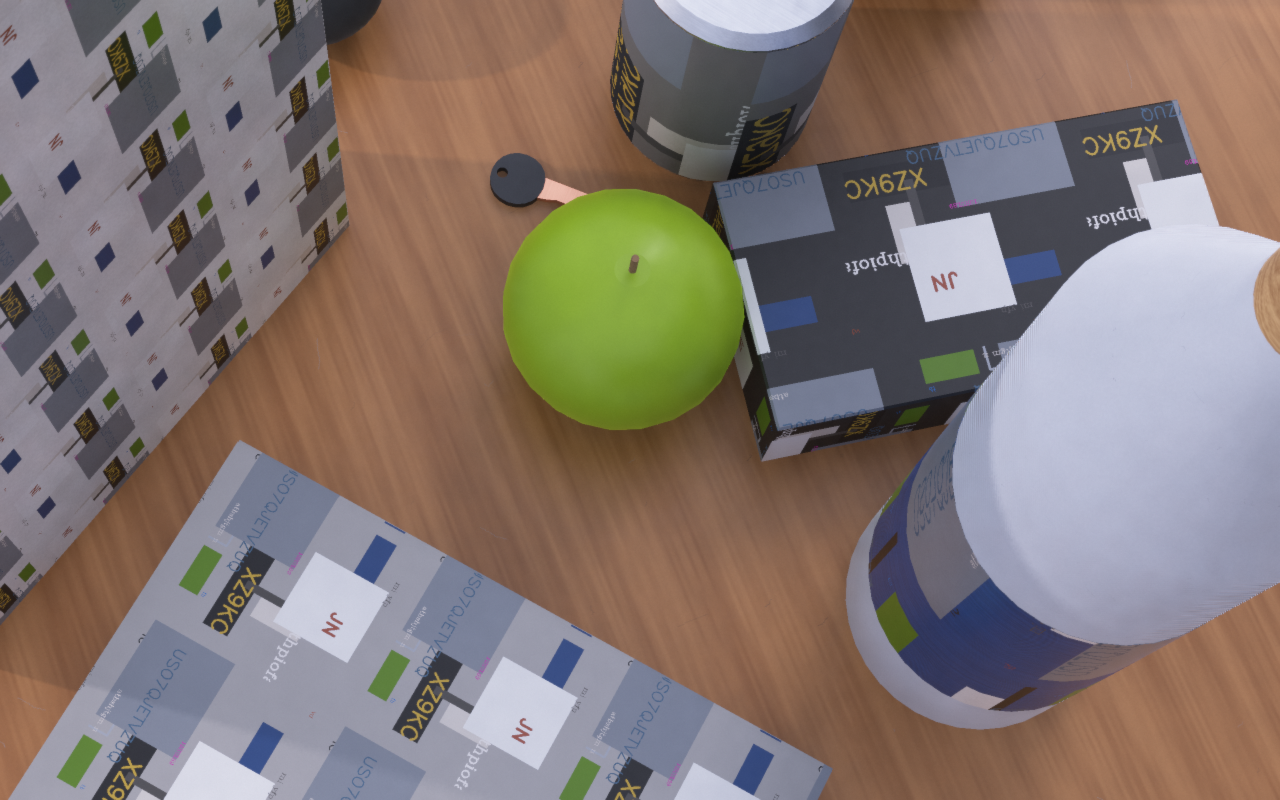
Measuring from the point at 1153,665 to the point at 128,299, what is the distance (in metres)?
0.363

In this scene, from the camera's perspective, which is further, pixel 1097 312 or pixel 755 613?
pixel 755 613

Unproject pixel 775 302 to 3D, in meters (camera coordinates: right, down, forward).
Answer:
(0.045, -0.033, 0.678)

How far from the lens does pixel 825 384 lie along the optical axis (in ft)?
2.202

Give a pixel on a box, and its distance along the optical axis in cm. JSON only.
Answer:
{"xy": [930, 264], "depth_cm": 68.7}

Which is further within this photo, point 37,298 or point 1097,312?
point 37,298

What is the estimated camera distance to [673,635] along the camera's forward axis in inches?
26.82

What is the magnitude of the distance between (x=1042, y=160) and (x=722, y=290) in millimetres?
133

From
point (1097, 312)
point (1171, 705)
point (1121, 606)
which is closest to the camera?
point (1097, 312)

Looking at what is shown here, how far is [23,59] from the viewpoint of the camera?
17.12 inches

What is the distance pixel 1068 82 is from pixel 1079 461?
13.13 inches

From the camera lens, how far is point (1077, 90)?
75.7cm

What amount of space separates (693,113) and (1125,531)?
27.1cm

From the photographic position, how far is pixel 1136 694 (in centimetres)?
68.9

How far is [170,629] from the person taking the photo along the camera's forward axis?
0.639m

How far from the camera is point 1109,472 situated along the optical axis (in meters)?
0.453

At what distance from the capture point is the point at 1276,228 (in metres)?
0.747

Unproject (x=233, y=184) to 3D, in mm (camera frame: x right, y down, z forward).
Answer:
(-119, -63, 590)
